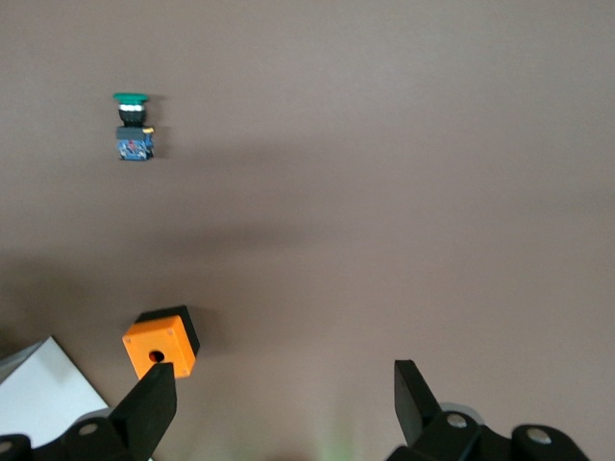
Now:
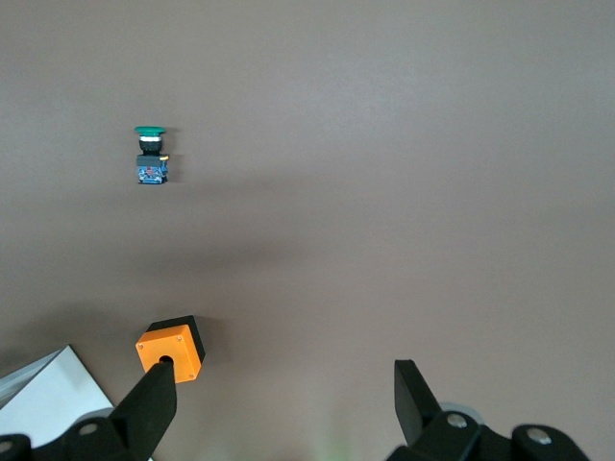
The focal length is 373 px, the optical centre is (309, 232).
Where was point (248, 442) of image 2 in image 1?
[246, 436]
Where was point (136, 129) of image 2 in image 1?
[115, 96]
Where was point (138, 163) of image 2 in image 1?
[118, 136]
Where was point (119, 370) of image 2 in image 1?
[107, 362]
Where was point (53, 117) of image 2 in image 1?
[17, 81]
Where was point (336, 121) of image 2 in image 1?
[346, 88]
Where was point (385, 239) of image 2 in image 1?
[398, 224]
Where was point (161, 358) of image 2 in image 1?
[152, 354]
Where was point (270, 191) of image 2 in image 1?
[270, 169]
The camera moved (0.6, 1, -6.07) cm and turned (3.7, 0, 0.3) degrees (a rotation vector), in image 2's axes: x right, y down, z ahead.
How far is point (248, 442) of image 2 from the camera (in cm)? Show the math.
In image 1: (246, 436)
Lens distortion: small
Without the rotation = (246, 436) rotated by (-3.7, 0, -0.3) degrees = (245, 469)
Parallax in y = 469 - 442 = 27 px
Pixels from centre = 469 - 232 = 237 px
Depth = (focal length * move down - pixels from centre * move ahead) / parallax = (373 * 1 - 237 * (-6.07)) / 27 = (373 - (-1438.59)) / 27 = 1811.59 / 27 = 67.1 cm
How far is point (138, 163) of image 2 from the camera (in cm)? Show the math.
In image 1: (118, 136)
Lens distortion: small
Without the rotation = (118, 136) rotated by (-3.7, 0, -0.3) degrees = (120, 162)
Parallax in x = 120 - 138 = -18 px
Pixels from centre = 120 - 309 = -189 px
Depth = (focal length * move right - pixels from centre * move ahead) / parallax = (373 * 0.6 - (-189) * (-6.07)) / (-18) = (223.8 - 1147.23) / (-18) = -923.43 / (-18) = 51.3 cm
